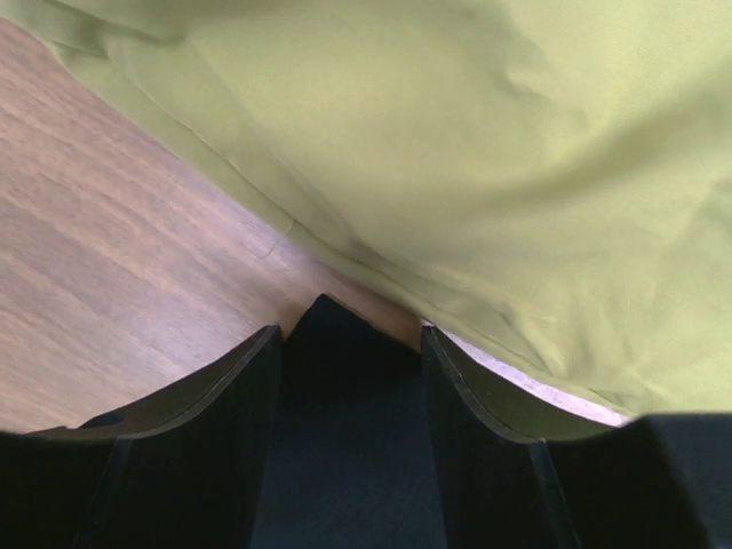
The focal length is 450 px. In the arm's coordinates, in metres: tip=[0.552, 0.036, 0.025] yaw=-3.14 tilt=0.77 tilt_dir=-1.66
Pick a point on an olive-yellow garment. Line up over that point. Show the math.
Olive-yellow garment: at (511, 165)
Going straight down, the gripper lands at: (349, 333)
Error right in the image ≈ 0.039 m
Error up in the image ≈ 0.051 m
Image right, in the arm's axes = (cos(yaw), sin(yaw)) = (cos(-3.14), sin(-3.14)) = (-1.000, -0.002)
Image up, in the arm's axes = (-sin(yaw), cos(yaw)) = (0.002, -1.000)
Move = error right × image right + error up × image up = 0.039 × (-1.000, -0.002) + 0.051 × (0.002, -1.000) = (-0.039, -0.051) m
Target = tip + move = (0.552, 0.036) + (-0.039, -0.051) = (0.513, -0.015) m
Distance to move = √((-0.039)² + (-0.051)²) = 0.064 m
Lined up already (within 0.02 m)? 0.064 ≥ 0.02, so no
